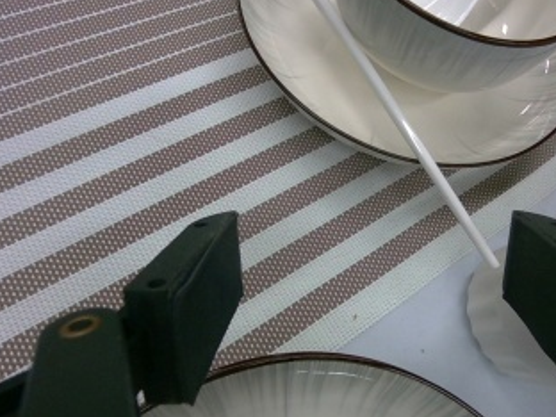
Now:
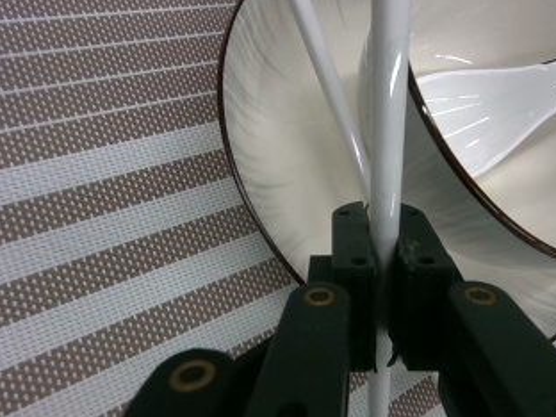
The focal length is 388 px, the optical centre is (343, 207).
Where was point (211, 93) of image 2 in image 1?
[238, 32]
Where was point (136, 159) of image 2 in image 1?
[195, 80]
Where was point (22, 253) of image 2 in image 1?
[137, 145]
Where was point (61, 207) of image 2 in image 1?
[155, 115]
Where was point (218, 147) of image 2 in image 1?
[255, 63]
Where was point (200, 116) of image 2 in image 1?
[233, 48]
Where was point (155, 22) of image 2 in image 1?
out of view
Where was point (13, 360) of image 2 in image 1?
[147, 204]
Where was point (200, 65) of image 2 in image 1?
[228, 15]
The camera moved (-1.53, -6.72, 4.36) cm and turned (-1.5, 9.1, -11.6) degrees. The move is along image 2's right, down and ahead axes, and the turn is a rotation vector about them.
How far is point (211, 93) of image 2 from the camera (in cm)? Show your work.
Match in image 1: (238, 32)
Lens distortion: small
Corrected for the turn = (238, 32) rotated by (1.5, -9.1, 11.6) degrees = (209, -15)
Disparity in y = -15 − 93 = -108 px
Pixels from centre = -15 − 207 = -222 px
Depth = (focal length × move down − pixels from centre × move ahead) ÷ disparity = (388 × (-6.72) − (-222) × 4.36) ÷ (-108) = (-2607.36 − (-967.92)) ÷ (-108) = -1639.44 ÷ (-108) = 15.2 cm
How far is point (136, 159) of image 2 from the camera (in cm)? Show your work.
Match in image 1: (195, 80)
Lens distortion: small
Corrected for the turn = (195, 80) rotated by (1.5, -9.1, 11.6) degrees = (151, 23)
Disparity in y = 23 − 159 = -136 px
Pixels from centre = 23 − 207 = -184 px
Depth = (focal length × move down − pixels from centre × move ahead) ÷ disparity = (388 × (-6.72) − (-184) × 4.36) ÷ (-136) = (-2607.36 − (-802.24)) ÷ (-136) = -1805.12 ÷ (-136) = 13.3 cm
